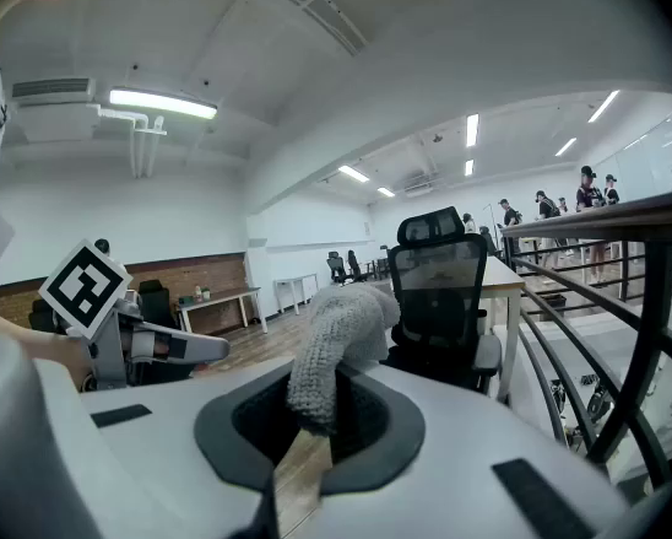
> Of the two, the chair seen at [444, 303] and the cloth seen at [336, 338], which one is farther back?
the chair
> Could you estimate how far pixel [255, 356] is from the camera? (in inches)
77.8 in
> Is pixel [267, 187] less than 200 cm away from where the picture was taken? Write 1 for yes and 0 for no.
0
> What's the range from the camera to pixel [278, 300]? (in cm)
371.5 cm
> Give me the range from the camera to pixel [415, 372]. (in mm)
740 mm
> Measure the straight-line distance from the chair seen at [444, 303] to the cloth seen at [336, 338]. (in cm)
89.7 cm
